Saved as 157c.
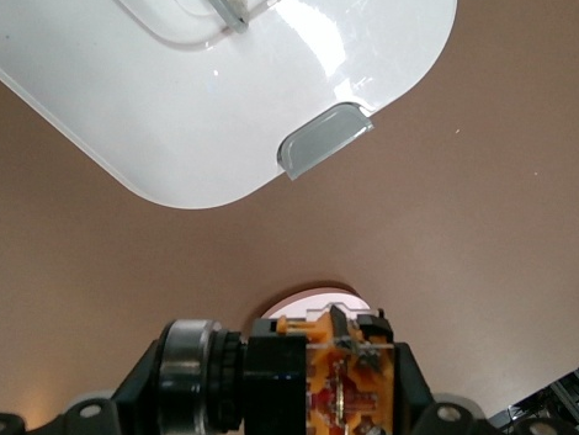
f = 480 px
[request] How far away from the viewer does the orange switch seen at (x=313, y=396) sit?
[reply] 134 mm
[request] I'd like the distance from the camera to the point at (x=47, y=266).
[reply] 500 mm
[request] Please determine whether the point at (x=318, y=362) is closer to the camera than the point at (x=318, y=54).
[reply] yes
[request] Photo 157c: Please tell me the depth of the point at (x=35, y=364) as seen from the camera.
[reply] 585 mm
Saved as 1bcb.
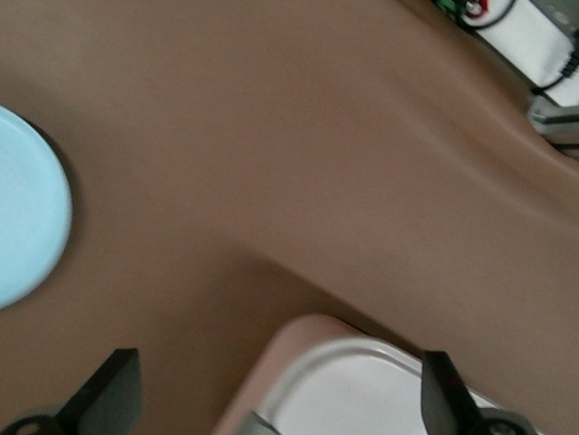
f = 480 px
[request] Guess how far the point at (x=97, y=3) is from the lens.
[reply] 413 mm
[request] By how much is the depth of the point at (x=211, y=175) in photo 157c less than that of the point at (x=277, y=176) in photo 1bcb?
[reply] 159 mm
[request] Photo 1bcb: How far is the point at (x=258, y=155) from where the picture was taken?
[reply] 454 mm
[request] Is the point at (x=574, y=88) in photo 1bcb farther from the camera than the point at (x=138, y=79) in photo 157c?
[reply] yes
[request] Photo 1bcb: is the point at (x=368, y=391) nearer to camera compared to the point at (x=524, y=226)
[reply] yes
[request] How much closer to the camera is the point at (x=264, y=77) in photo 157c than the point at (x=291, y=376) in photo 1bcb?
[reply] 57 mm
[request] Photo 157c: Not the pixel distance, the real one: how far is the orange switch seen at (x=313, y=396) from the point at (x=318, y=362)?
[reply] 9 mm
